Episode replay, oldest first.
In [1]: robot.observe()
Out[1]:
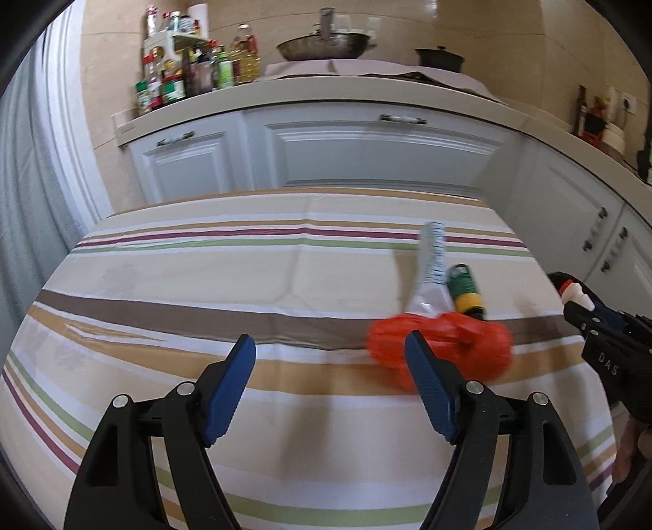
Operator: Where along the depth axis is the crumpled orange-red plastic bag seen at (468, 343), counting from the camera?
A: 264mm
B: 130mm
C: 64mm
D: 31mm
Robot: B
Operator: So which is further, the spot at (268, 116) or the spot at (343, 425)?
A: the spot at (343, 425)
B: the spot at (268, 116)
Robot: B
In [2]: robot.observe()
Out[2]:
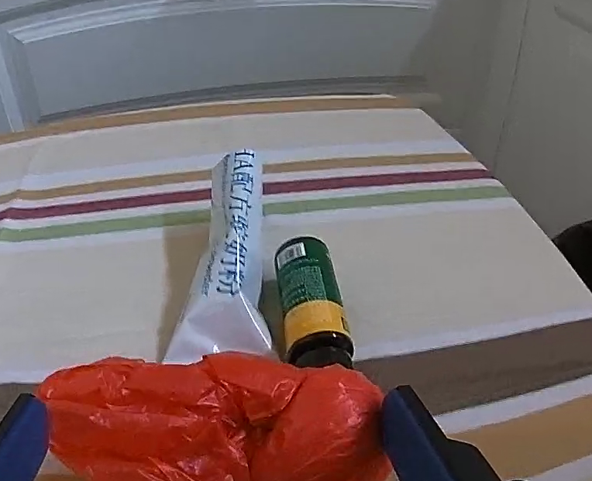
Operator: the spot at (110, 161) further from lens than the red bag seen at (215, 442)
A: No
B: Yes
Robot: B
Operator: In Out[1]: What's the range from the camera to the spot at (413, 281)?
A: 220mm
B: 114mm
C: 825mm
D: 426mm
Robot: A
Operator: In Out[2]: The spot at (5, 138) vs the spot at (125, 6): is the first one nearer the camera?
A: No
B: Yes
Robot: B
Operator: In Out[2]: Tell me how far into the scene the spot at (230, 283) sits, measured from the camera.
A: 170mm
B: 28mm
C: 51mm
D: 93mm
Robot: A
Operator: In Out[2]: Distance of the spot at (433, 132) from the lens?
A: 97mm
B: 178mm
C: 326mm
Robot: C
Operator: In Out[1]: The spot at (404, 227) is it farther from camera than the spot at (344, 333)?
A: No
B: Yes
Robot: B
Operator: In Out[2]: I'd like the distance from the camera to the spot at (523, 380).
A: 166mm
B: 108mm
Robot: A
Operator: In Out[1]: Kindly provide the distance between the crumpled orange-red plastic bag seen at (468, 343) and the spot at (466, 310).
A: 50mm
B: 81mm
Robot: A
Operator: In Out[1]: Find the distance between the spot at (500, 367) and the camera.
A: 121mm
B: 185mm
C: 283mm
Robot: A
